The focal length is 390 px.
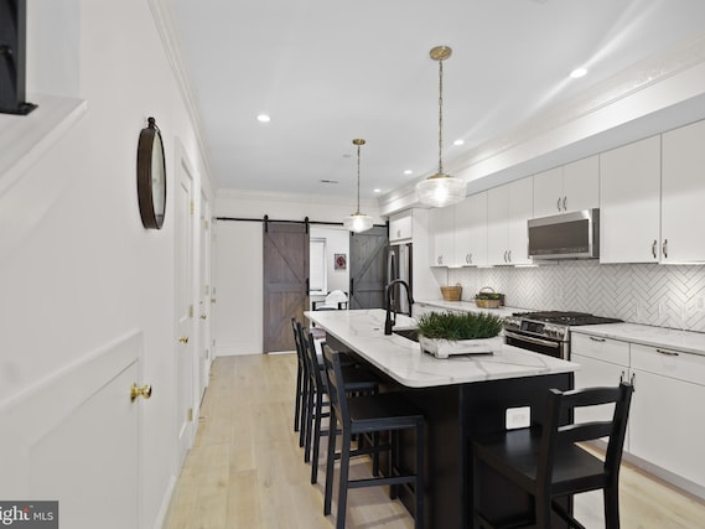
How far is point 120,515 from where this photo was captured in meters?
1.40

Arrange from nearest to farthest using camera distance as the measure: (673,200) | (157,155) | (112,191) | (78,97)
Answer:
(78,97) < (112,191) < (157,155) < (673,200)

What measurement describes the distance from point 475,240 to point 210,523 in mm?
4115

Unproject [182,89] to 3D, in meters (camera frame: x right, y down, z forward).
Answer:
(-1.16, -1.20, 2.76)

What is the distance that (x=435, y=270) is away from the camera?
622 centimetres

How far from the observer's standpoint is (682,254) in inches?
105

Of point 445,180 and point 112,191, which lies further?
point 445,180

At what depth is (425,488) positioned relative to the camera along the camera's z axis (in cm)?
198

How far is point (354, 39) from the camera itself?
2.34m

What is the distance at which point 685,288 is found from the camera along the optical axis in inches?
115

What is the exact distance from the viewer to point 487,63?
256cm

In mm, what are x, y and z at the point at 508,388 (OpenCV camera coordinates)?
(718, 567, 1779)

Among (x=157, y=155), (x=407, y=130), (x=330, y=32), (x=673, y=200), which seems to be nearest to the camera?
(x=157, y=155)

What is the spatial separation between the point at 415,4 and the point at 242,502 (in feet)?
9.65

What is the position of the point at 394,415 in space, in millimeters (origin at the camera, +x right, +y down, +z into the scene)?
(212, 749, 1950)

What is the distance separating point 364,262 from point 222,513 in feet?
17.2

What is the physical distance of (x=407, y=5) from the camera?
2.04m

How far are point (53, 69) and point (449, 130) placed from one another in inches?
129

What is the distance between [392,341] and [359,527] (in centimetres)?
100

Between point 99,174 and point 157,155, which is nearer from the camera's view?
point 99,174

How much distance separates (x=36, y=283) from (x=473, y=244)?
4.81 metres

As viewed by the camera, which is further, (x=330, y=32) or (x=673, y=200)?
(x=673, y=200)

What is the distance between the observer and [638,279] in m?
3.27
